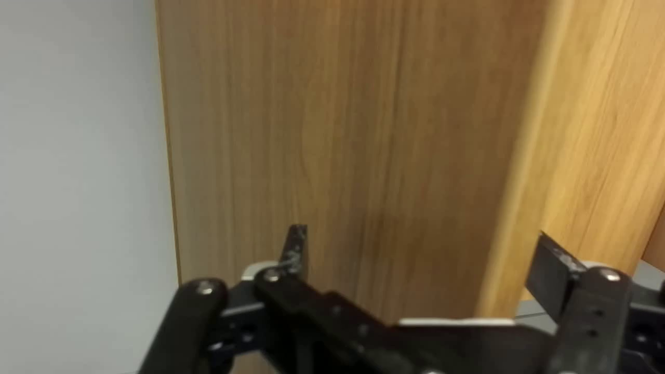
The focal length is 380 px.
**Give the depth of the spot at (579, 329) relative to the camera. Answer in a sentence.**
From the viewpoint of this photo, the spot at (579, 329) is 84 millimetres away.

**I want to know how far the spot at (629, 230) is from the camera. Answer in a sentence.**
Looking through the camera, the spot at (629, 230) is about 767 millimetres away.

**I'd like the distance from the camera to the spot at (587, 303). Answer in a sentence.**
The z-distance from the camera to the spot at (587, 303) is 93 millimetres.

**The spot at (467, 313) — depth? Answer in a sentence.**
Judging by eye, the spot at (467, 313) is 123 millimetres from the camera.

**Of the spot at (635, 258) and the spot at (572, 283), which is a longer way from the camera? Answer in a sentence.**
Measured from the camera, the farther of the spot at (635, 258) and the spot at (572, 283) is the spot at (635, 258).

